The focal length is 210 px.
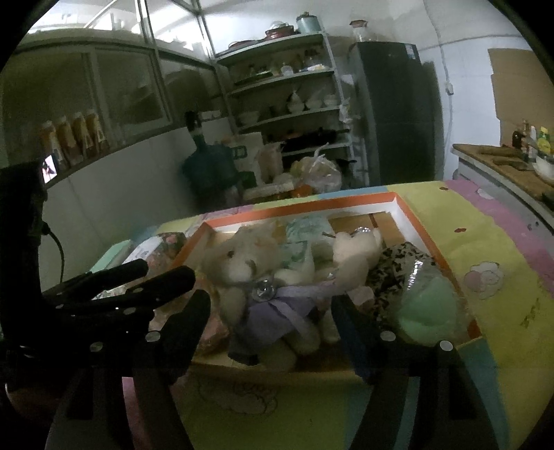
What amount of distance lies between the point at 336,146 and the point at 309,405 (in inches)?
75.68

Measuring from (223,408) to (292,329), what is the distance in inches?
3.68

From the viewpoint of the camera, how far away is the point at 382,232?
23.9cm

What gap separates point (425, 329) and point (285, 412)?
0.109m

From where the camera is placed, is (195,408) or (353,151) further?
(353,151)

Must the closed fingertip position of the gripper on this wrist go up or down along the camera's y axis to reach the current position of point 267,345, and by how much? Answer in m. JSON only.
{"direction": "down", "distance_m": 0.027}

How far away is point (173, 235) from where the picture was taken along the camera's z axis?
274mm

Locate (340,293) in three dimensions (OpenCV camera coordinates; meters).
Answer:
(0.042, 0.036, 0.124)

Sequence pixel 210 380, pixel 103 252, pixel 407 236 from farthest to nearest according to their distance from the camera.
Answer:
1. pixel 103 252
2. pixel 407 236
3. pixel 210 380

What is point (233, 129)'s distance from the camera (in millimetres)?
1704

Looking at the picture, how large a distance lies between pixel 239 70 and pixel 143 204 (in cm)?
180.8

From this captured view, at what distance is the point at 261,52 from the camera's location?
1.442 meters

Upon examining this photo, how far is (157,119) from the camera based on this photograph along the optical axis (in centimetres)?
91.5

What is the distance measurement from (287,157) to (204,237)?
1661 millimetres

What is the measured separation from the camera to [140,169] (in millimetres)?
698

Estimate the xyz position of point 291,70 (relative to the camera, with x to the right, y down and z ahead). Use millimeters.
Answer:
(179, -1539, 1541)

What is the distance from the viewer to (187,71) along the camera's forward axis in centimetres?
120.8

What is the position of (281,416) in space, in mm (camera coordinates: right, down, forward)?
(6, 125, 108)

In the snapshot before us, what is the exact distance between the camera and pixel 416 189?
1.018 ft

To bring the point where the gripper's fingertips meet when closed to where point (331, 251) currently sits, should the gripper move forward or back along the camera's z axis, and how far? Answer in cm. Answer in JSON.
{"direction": "forward", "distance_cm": 5.5}

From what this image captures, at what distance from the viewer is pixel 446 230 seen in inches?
8.08

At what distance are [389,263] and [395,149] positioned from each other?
5.815 feet

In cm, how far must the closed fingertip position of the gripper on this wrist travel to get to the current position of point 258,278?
1.5

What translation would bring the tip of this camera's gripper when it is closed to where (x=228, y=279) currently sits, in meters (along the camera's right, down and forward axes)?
(-0.030, -0.008, 0.005)

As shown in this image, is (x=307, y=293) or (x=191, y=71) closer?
(x=307, y=293)

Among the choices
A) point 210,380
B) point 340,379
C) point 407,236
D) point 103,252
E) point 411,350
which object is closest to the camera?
point 411,350

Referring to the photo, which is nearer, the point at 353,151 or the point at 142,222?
the point at 142,222
